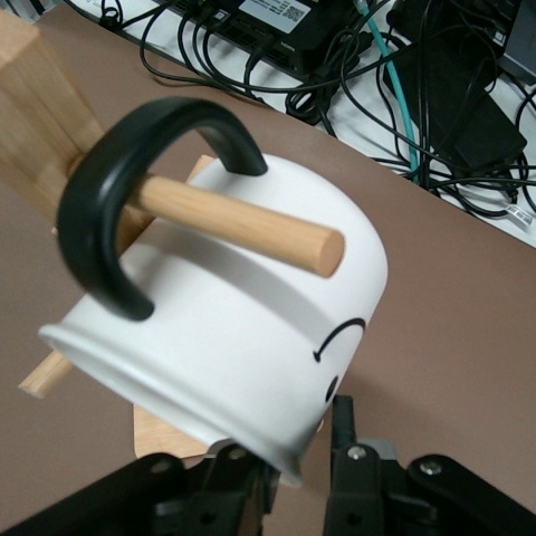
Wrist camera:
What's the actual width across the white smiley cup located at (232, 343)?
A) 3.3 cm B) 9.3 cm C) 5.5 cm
B) 9.3 cm
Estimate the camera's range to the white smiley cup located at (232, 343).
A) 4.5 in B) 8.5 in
A) 4.5 in
